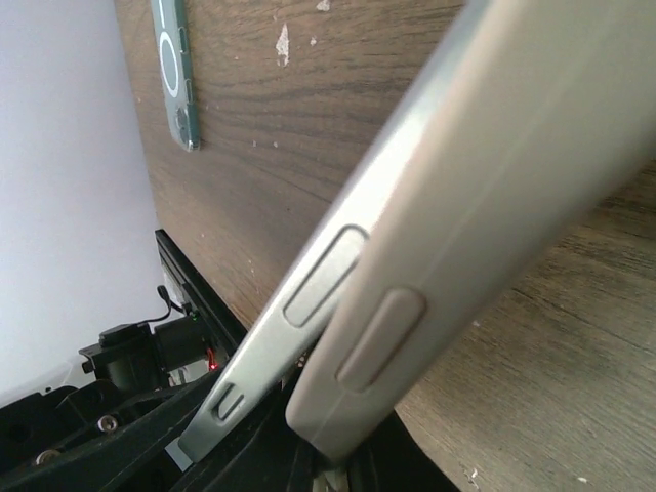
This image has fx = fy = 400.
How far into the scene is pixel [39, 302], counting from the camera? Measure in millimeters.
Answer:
693 mm from the camera.
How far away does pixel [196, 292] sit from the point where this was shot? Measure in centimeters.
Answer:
About 55.1 cm.
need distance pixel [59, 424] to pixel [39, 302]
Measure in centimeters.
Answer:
~68.4 cm
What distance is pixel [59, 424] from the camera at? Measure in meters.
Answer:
Around 0.143 m.
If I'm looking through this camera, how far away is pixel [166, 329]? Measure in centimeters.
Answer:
50.3 cm from the camera.
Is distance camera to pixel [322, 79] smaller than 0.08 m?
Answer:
no
